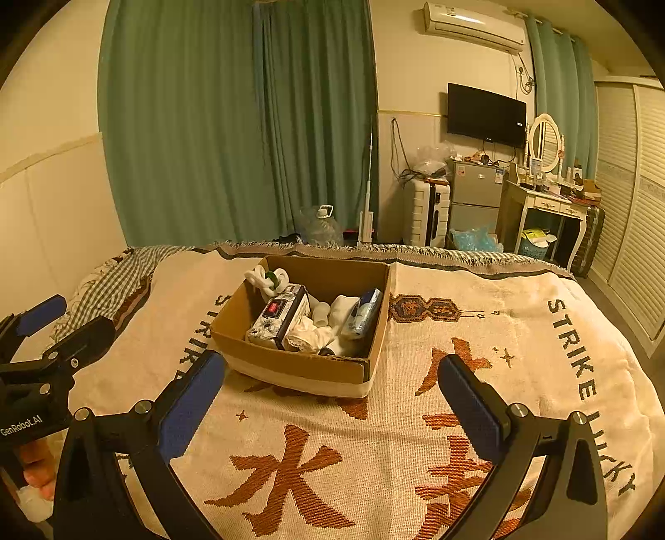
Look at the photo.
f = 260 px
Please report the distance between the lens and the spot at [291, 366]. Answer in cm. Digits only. 29.1
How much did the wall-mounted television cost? The photo can't show what the television cost, so I can't tell.
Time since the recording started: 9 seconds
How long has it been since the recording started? 9 seconds
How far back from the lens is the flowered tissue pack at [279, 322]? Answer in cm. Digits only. 34.4
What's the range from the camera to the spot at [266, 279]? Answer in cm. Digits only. 38.9
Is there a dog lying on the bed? No, there is no dog on the bed.
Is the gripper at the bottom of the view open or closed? It is open.
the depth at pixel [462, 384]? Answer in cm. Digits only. 8.4
